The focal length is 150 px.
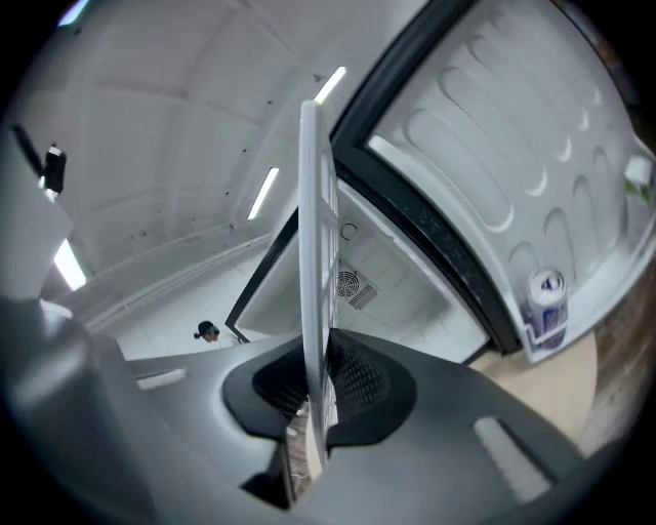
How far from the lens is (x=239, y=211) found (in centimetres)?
389.7

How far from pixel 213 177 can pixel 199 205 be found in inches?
26.77

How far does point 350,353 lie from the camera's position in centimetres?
7.9

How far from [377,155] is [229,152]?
368.5cm

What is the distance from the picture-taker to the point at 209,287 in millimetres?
2794

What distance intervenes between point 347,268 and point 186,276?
329.5 centimetres

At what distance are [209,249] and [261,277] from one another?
3782 millimetres

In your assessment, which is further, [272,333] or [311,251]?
[272,333]

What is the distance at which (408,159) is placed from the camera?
0.398 feet

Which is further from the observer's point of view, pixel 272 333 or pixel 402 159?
pixel 272 333

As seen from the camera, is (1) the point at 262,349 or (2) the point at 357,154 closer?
(1) the point at 262,349

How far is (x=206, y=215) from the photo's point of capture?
3053mm

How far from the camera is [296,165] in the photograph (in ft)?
12.812

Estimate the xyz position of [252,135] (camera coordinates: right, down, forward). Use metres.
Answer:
(-1.587, -2.605, 2.564)

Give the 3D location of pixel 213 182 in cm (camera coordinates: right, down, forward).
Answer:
(-239.6, -162.3, 261.8)

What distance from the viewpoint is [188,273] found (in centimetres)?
228.6

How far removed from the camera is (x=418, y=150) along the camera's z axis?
115 mm
